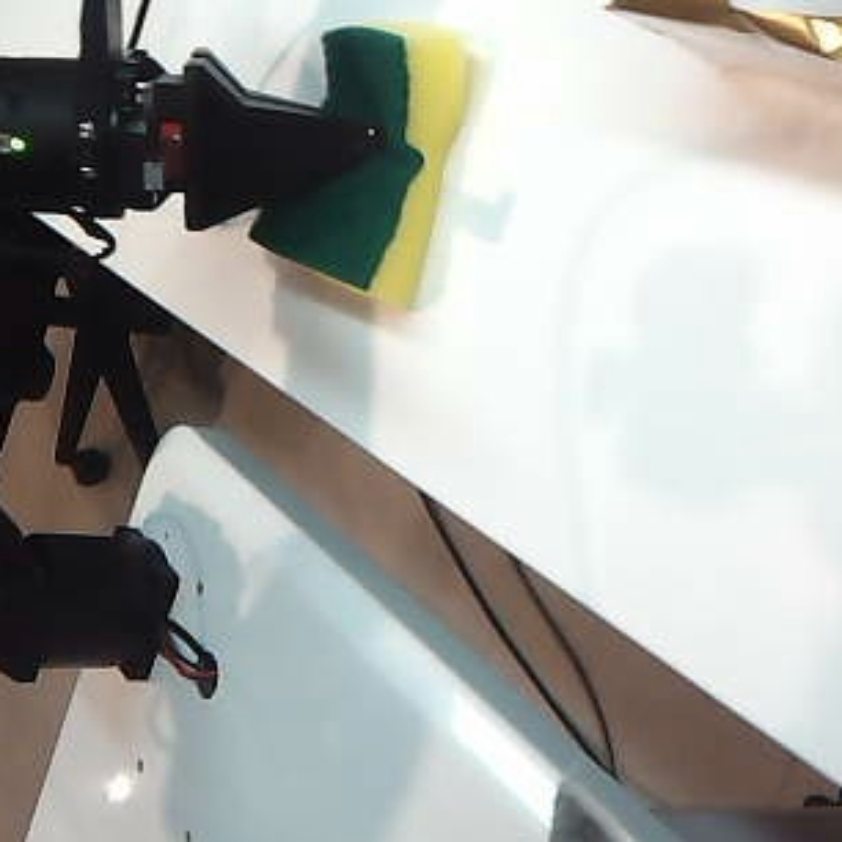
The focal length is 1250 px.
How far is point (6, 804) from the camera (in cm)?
255.9
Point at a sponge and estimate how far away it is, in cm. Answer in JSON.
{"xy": [361, 229], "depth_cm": 48.0}
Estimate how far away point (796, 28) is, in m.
0.281
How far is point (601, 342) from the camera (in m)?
0.391
